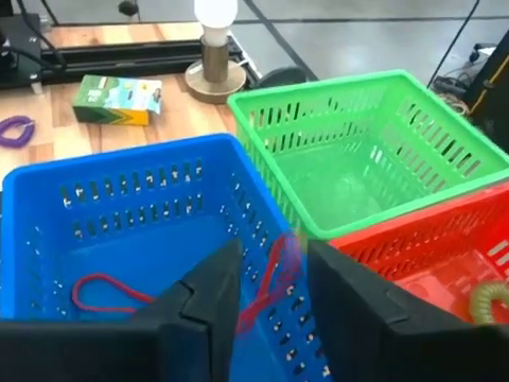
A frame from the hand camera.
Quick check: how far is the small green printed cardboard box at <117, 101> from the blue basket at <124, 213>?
Around 320 mm, point to point.

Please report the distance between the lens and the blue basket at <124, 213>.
193 mm or so.

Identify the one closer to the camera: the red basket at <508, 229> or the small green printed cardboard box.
The red basket, it seems.

